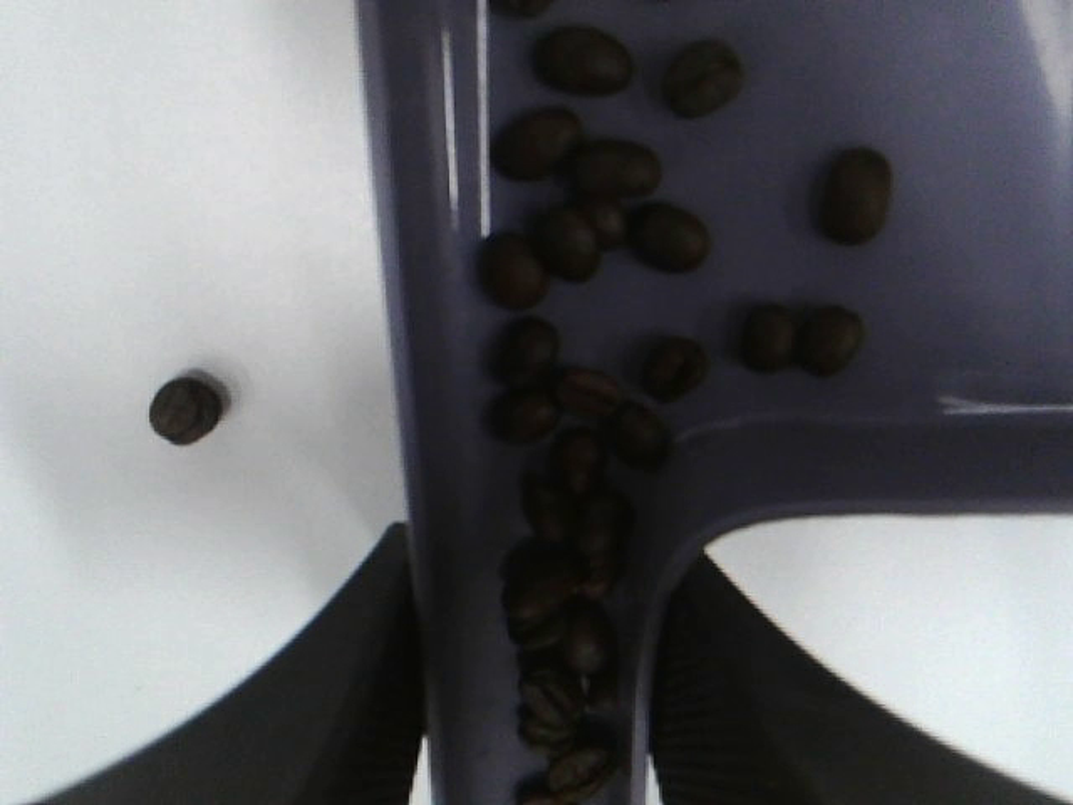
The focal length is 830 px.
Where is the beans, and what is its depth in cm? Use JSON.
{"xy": [587, 388], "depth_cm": 11.4}
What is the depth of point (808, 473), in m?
0.110
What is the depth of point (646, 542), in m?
0.114
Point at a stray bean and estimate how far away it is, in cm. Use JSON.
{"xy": [183, 408], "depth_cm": 12.2}
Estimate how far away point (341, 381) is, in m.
0.125
